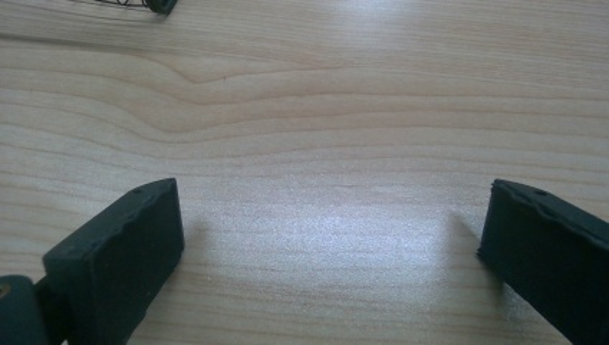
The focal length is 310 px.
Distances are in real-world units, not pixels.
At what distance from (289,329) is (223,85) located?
9.4cm

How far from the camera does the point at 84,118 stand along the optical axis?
0.121 meters

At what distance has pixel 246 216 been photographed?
4.06 inches

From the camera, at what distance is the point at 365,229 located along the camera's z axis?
101mm

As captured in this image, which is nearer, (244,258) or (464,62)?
(244,258)

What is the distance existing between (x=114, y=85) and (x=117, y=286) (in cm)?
9.8

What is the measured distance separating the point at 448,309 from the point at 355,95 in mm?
82

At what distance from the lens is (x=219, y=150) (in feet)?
0.375

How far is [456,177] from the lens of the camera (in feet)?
0.359

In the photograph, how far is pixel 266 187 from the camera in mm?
108

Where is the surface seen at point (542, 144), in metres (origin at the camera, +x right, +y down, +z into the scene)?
(0.089, -0.010, 0.115)

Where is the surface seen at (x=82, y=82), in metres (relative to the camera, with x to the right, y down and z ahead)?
(-0.092, -0.037, 0.129)

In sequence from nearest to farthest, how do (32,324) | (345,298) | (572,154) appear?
1. (32,324)
2. (345,298)
3. (572,154)

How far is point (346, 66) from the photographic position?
13.2 cm

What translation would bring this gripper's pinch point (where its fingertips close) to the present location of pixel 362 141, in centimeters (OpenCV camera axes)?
(1.3, -1.8, 0.3)

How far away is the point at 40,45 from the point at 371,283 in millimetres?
170

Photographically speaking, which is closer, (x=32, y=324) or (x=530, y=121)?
(x=32, y=324)

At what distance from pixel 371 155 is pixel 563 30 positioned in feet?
0.375

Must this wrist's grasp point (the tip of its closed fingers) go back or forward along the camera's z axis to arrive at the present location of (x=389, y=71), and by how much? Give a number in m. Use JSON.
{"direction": "forward", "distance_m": 0.019}

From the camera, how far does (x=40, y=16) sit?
0.147m

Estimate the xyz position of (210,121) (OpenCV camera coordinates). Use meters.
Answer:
(-0.036, -0.019, 0.120)

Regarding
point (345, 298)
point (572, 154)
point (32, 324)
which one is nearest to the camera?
point (32, 324)

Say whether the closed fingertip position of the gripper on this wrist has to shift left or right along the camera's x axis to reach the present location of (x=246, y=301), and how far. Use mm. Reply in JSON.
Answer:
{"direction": "left", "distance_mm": 26}

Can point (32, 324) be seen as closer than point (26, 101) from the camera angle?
Yes

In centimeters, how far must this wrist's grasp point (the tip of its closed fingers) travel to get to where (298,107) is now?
3.6

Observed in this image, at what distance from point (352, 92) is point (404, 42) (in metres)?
0.038

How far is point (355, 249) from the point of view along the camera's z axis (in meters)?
0.098
